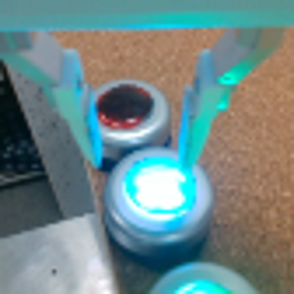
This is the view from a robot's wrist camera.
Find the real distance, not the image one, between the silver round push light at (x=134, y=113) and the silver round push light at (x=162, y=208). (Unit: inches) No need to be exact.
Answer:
3 inches
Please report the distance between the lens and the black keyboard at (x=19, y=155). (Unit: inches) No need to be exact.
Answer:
77 inches
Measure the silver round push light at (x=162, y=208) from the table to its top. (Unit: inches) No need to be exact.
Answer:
2 inches
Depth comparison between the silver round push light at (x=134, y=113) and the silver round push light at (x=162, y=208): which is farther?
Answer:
the silver round push light at (x=134, y=113)
